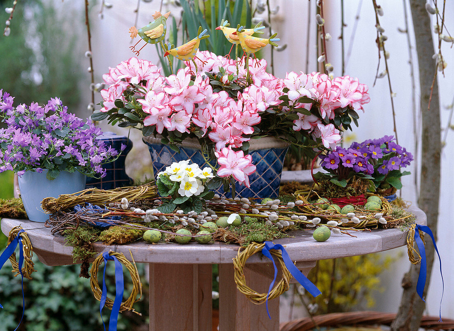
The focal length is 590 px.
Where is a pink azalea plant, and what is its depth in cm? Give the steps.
Position in the image: (230, 108)
Opposite edges: (103, 98), (362, 110)
Apparent size = √((362 − 103)² + (110 − 98)²) = 259 px
Real size ≈ 43.9 cm
Distance = focal length × real size / apparent size = 590 × 43.9 / 259 = 100.0 cm
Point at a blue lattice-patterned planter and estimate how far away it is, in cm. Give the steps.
Position in the image: (258, 151)
Opposite edges: (150, 151), (281, 170)
Apparent size = √((281 − 150)² + (170 − 151)²) = 132 px
Real size ≈ 23.8 cm
Distance = focal length × real size / apparent size = 590 × 23.8 / 132 = 106.4 cm
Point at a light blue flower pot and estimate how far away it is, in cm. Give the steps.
Position in the image: (46, 189)
Opposite edges: (22, 200), (84, 175)
Apparent size = √((84 − 22)² + (200 − 175)²) = 67 px
Real size ≈ 11.4 cm
Distance = focal length × real size / apparent size = 590 × 11.4 / 67 = 100.4 cm
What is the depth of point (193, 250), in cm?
86.3
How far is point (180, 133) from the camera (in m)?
0.993
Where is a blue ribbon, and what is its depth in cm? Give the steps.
Position in the image: (424, 263)
Opposite edges: (421, 225), (440, 321)
Apparent size = √((440 − 421)² + (321 − 225)²) = 98 px
Real size ≈ 15.9 cm
Distance = focal length × real size / apparent size = 590 × 15.9 / 98 = 95.7 cm
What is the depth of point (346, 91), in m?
1.043
